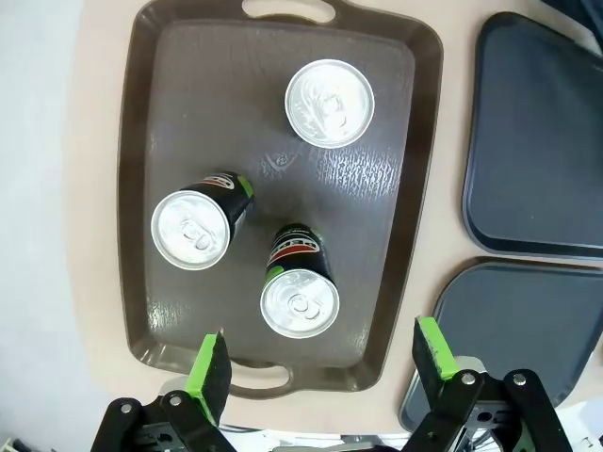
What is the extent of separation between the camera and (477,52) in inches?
11.03

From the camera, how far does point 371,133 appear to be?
305 millimetres

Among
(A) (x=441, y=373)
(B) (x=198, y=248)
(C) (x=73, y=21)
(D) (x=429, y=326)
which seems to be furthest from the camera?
(C) (x=73, y=21)

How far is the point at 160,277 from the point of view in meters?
0.342

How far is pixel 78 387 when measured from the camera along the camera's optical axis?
40.1 centimetres

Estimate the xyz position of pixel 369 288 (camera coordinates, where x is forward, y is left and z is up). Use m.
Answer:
(0.348, -0.072, -0.060)

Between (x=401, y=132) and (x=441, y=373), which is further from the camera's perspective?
(x=401, y=132)

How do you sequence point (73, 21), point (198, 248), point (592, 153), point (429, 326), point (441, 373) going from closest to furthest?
1. point (441, 373)
2. point (429, 326)
3. point (198, 248)
4. point (73, 21)
5. point (592, 153)

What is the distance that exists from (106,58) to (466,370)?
0.382m

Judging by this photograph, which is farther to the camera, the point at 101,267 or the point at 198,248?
the point at 101,267

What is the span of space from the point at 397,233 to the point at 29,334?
524 millimetres

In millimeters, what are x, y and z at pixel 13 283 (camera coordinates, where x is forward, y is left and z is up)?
(351, 402, -74)

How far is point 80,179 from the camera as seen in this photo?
313 millimetres

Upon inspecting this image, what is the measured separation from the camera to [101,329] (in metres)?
0.366

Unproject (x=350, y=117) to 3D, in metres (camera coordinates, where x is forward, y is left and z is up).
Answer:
(0.189, -0.029, 0.066)

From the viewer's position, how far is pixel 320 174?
1.032 ft

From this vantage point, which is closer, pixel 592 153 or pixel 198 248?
pixel 198 248

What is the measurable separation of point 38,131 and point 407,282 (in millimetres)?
449

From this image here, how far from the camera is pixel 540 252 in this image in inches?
13.55

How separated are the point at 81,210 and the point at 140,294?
11.5 centimetres

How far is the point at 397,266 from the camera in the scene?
0.333 m

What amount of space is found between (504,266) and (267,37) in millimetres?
348

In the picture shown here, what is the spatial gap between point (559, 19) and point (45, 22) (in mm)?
607
